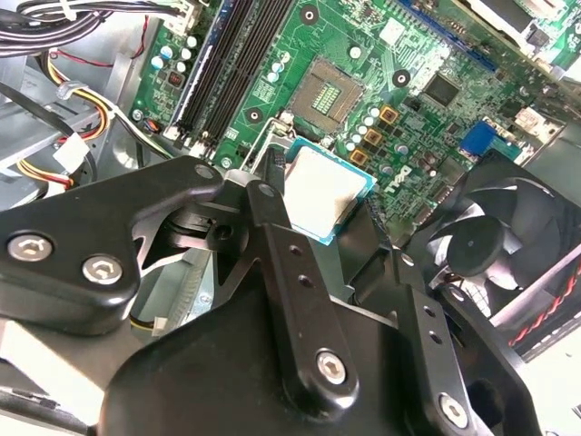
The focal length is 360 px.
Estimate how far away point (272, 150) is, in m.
0.148
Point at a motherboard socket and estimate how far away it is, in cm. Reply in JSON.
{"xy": [326, 91], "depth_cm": 25.2}
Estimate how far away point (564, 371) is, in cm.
15.7
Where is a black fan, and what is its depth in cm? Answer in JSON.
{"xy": [486, 240], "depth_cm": 19.0}
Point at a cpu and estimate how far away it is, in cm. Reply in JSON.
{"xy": [326, 190], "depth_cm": 14.8}
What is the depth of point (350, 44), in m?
0.238
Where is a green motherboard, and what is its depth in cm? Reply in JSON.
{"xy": [436, 54], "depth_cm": 24.0}
